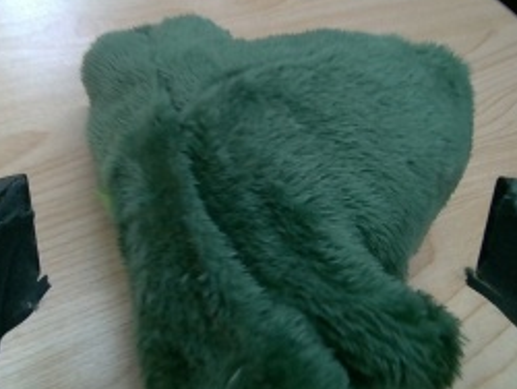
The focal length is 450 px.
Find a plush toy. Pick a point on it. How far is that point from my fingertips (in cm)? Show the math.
Where the fingertips would meet: pixel (249, 214), depth ≈ 11.4 cm
Plush toy: pixel (290, 193), depth ≈ 9.2 cm
Ahead = object depth - fingertip depth = 9.2 - 11.4 = -2.2 cm
Right of the fingertips ≈ 0.7 cm
Down from the fingertips ≈ -0.6 cm
Distance = sqrt(ahead^2 + right^2 + down^2) = sqrt((-2.2)^2 + 0.7^2 + (-0.6)^2) = 2.4 cm
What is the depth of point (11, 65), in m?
0.192
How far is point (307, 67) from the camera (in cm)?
11.5
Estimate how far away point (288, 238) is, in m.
0.088
